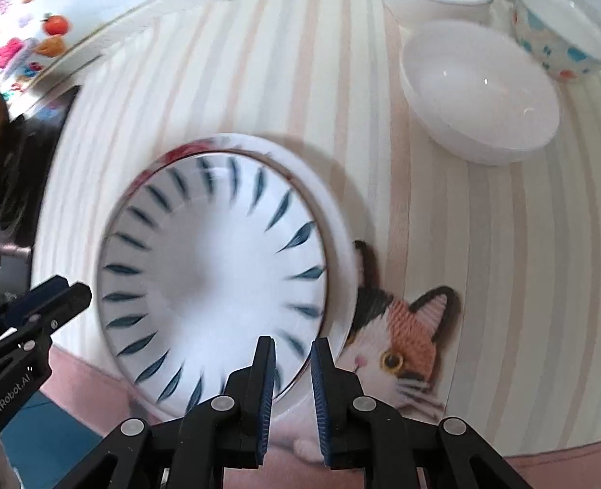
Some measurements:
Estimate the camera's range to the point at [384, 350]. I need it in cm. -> 17.9
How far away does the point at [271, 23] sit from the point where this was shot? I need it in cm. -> 24.8
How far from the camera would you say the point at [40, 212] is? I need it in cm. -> 30.7
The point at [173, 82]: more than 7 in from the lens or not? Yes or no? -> Yes
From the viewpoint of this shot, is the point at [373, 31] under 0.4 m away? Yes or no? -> Yes
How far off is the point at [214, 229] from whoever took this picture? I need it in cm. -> 20.0
